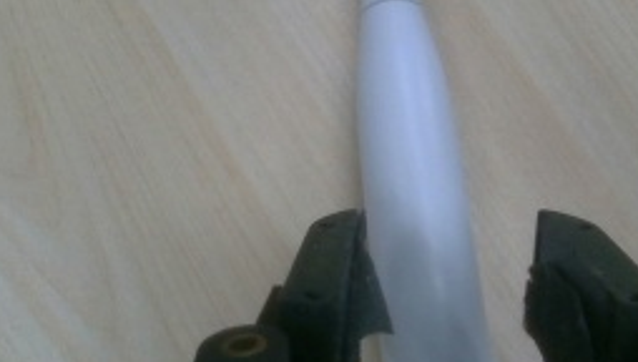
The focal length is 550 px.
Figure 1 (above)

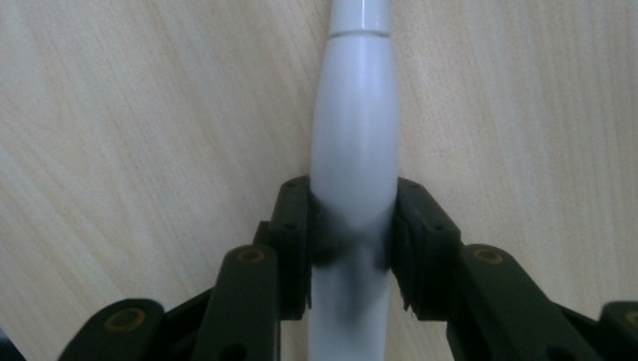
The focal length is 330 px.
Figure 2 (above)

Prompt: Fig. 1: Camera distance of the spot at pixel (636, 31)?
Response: 152 mm

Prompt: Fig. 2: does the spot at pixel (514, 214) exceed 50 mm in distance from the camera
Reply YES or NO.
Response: YES

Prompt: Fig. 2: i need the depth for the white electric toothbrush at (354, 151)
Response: 75 mm

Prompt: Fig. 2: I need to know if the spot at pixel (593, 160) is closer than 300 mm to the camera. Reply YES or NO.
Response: YES

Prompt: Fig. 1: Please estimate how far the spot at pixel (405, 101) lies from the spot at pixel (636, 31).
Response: 86 mm

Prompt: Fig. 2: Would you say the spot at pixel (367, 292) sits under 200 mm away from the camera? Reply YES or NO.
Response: YES

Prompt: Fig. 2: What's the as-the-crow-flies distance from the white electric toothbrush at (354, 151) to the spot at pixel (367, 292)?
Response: 37 mm

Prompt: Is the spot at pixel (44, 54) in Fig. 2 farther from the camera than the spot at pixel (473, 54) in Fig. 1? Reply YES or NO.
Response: NO

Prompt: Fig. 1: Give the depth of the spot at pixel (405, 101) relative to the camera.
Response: 118 mm

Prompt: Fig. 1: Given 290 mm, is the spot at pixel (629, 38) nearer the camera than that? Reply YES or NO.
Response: YES

